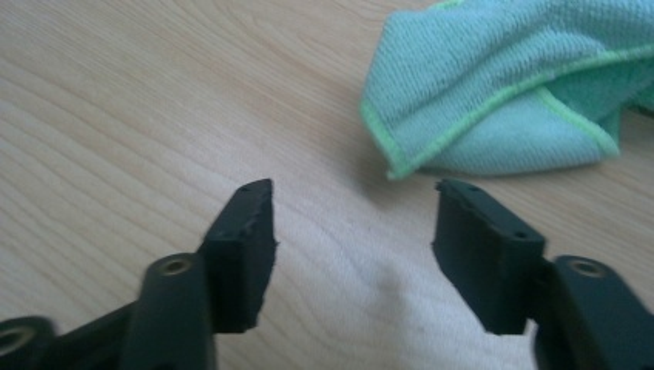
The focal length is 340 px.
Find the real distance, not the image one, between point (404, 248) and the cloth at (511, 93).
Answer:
8.3 cm
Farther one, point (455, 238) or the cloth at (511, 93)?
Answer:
The cloth at (511, 93)
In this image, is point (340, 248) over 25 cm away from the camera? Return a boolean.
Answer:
False
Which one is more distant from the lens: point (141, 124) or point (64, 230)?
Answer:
Point (141, 124)
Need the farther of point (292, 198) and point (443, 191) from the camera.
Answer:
Point (292, 198)
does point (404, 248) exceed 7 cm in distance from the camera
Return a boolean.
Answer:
True
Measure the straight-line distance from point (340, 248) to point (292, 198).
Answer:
3.3 cm
